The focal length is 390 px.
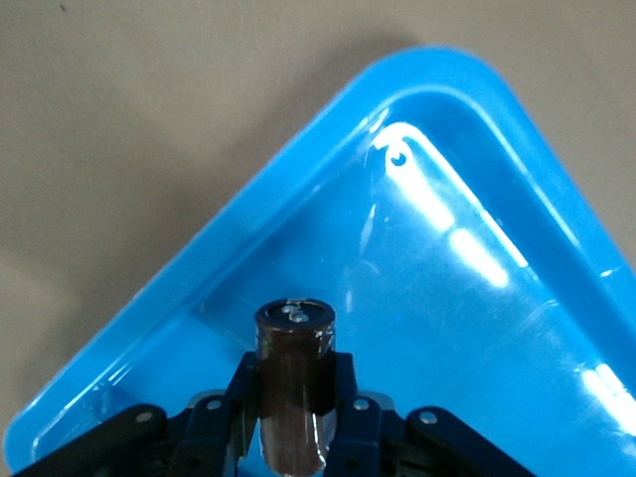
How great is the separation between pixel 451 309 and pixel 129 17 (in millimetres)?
180

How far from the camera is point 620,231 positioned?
17.9cm

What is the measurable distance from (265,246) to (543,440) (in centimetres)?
19.3

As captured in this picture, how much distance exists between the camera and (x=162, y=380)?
0.191 m

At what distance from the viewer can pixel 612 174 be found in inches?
6.67

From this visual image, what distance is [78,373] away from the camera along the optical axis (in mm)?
152

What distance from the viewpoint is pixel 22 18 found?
0.446 feet

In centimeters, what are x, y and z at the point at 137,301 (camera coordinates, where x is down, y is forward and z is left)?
(2.2, 14.3, 6.8)

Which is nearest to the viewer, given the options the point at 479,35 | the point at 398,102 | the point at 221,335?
the point at 398,102

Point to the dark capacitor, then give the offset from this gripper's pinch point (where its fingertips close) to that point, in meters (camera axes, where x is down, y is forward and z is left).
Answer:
(293, 389), offset (-0.011, -0.030, -0.001)

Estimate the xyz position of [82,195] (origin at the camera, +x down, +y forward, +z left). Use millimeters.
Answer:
(-20, 159, 99)

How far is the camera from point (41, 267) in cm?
16.9

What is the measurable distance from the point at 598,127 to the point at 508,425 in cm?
15.9

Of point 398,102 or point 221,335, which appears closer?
point 398,102

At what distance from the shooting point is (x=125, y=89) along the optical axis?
146mm

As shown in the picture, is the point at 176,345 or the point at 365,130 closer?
the point at 365,130

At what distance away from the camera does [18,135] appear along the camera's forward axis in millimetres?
149
